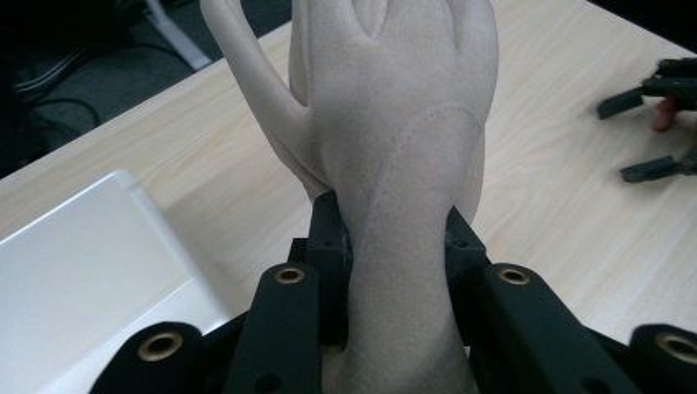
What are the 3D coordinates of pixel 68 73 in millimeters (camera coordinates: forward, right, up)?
(1486, -1178, 523)

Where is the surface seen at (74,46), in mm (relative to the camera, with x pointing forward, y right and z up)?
(1556, -1205, 663)

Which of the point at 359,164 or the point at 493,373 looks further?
the point at 359,164

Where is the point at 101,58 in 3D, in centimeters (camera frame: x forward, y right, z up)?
(152.0, -106.4, 59.8)

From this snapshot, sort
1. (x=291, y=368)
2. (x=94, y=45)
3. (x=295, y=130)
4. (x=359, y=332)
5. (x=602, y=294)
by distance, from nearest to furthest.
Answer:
(x=291, y=368) < (x=359, y=332) < (x=295, y=130) < (x=602, y=294) < (x=94, y=45)

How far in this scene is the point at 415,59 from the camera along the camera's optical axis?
95 millimetres

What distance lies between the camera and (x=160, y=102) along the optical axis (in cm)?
42.6

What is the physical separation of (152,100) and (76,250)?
0.213 m

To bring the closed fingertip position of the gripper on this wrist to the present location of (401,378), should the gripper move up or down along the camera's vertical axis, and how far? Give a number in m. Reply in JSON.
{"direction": "down", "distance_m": 0.029}

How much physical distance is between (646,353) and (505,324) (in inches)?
0.87

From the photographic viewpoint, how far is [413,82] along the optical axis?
0.303ft

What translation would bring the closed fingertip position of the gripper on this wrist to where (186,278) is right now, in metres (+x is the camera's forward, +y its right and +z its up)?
(0.203, -0.154, -0.065)

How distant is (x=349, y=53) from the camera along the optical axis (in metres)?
0.098

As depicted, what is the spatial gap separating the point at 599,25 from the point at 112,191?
600 mm

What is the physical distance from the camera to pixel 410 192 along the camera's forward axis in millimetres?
85

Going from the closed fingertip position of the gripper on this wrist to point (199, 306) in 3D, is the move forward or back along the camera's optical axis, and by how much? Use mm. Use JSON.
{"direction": "forward", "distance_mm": 194}

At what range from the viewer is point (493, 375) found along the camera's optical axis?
0.219 feet

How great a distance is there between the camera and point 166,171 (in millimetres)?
378

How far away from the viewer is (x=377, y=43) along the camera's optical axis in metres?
0.097

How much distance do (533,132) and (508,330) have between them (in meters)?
0.385

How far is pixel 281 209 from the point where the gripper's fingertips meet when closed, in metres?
0.251

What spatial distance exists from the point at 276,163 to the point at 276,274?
0.313m

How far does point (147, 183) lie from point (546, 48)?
504 millimetres

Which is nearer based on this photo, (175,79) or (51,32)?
(175,79)

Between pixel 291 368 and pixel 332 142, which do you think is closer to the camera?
pixel 291 368

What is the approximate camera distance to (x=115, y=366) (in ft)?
0.182

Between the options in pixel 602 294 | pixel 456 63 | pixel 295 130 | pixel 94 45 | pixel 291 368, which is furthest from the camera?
pixel 94 45
